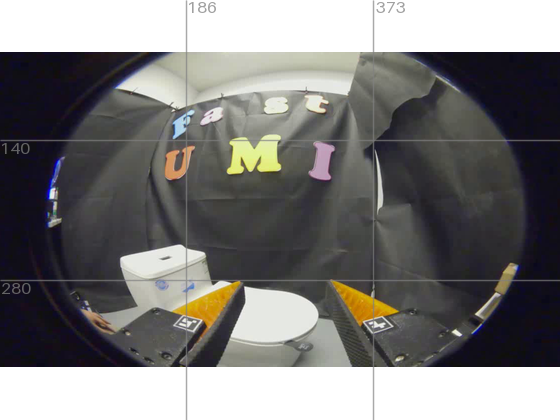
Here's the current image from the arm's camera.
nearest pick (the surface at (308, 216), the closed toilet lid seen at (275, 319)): The closed toilet lid seen at (275, 319)
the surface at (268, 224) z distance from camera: 110.1 cm
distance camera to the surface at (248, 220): 111.5 cm
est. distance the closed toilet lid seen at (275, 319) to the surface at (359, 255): 71.2 cm
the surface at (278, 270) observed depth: 110.5 cm
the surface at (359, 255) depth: 87.2 cm
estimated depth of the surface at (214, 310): 8.7 cm
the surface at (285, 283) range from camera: 110.1 cm
